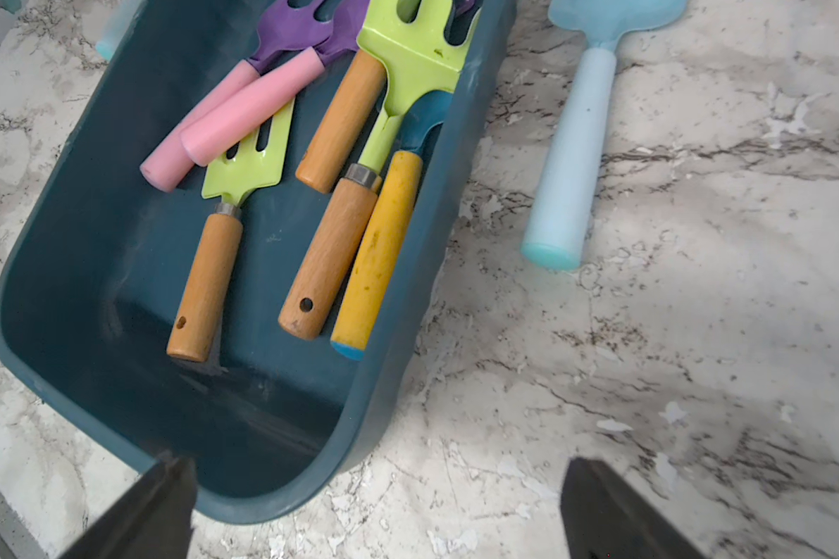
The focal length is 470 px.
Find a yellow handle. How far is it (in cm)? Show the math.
Position in the image: (387, 227)
Edges: (344, 354), (412, 152)
Size in pixels = sqrt((412 - 344)**2 + (354 - 152)**2) = 213 px
Physical size ~ 9.8 cm
Distance from the camera = focal length * physical size / size in pixels = 470 * 9.8 / 213 = 21.6 cm
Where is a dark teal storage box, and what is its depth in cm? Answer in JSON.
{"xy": [274, 421], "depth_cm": 23.9}
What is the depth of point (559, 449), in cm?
19.2
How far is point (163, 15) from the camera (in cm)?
32.2
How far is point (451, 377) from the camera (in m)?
0.220
